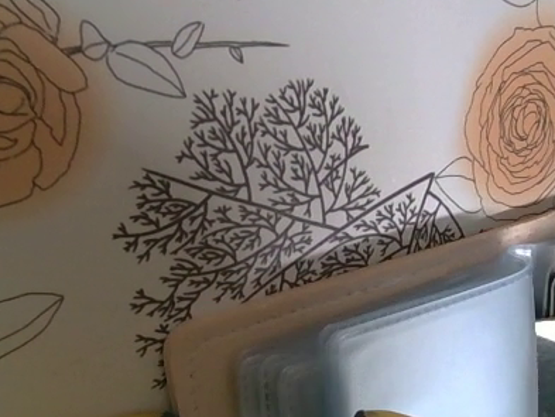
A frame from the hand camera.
Find the depth of the point at (363, 7). I need it in millimeters. Answer in JSON.
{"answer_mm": 93}
In this photo, does the point at (314, 249) lie less than 70 millimeters from the point the shot was taken from? Answer in JSON.
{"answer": false}
What's the depth to the point at (103, 339)? I need it in millimeters. Answer in JSON.
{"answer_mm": 82}
Q: distance between the point at (468, 277) and the point at (442, 102)? I need it in millimeters. Answer in JSON.
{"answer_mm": 35}
how far is it the point at (298, 167) to the point at (314, 249)
I need it in millimeters. Answer in JSON.
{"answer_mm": 15}
How long would a straight line from the point at (103, 339) to the point at (346, 204) be? I need it in millimeters. Answer in JSON.
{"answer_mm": 48}
how about the point at (442, 102), is it farther than 70 millimeters from the camera
Answer in JSON.
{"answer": true}
